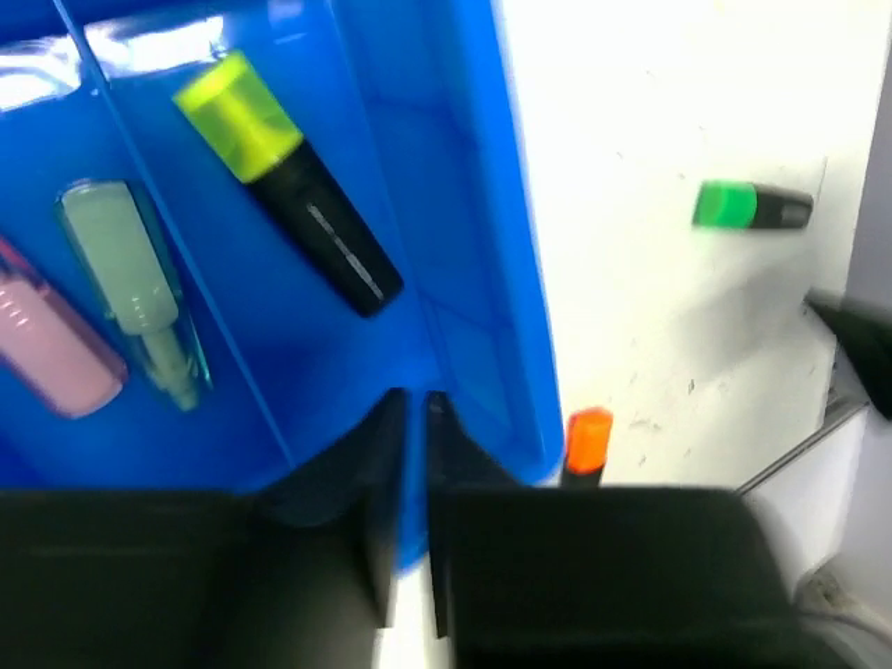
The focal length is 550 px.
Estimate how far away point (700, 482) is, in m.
0.442
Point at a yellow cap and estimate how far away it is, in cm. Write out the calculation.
Pixel: (227, 103)
Edges: (207, 143), (271, 95)
Apparent size = sqrt((271 - 207)^2 + (143 - 95)^2) = 80 px
Real size ≈ 2.6 cm
Depth = focal length * real size / apparent size = 550 * 2.6 / 80 = 17.9 cm
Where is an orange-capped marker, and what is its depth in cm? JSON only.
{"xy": [590, 425], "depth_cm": 32.6}
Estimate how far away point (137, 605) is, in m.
0.029
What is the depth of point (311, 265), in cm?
21.8
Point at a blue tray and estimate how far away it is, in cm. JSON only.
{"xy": [392, 84], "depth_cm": 17.8}
